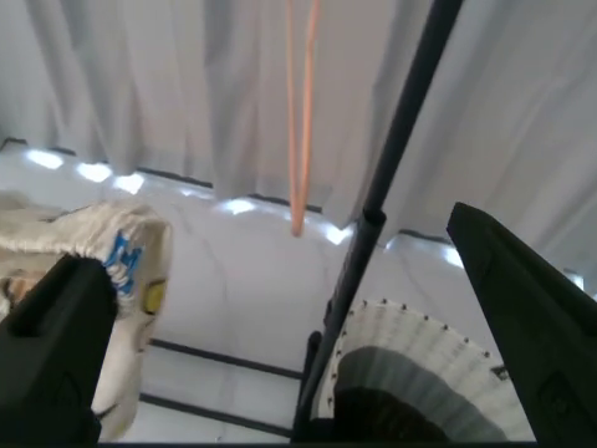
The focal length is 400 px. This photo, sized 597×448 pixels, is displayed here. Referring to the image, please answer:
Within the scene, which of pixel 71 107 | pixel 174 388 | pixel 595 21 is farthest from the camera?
pixel 71 107

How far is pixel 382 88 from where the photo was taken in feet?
3.611

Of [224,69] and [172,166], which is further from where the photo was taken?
[172,166]

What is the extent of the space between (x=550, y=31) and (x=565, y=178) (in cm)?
41.6

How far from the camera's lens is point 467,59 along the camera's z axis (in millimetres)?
948

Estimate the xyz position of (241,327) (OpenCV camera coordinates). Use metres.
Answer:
(-0.166, 0.301, 1.169)

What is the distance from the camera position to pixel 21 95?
1.335m

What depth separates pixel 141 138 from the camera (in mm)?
1410

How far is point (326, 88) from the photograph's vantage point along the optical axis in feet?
3.848

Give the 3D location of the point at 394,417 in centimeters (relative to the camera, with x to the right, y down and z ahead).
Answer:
(21.9, 44.4, 94.9)

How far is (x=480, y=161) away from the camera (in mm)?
1167

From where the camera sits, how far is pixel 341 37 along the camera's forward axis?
106.1cm

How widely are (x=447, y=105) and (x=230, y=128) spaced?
2.099 feet

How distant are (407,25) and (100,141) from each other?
1085 mm

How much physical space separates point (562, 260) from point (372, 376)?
776mm

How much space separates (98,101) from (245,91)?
0.498m

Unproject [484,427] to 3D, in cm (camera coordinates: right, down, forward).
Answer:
(35.8, 39.4, 81.3)

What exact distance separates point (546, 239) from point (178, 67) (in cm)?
121.6

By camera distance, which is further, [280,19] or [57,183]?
[57,183]

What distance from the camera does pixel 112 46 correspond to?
116.0cm

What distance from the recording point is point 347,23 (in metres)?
1.027

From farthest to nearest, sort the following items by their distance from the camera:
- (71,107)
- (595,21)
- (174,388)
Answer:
(71,107), (174,388), (595,21)

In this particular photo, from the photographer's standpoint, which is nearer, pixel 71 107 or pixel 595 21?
pixel 595 21
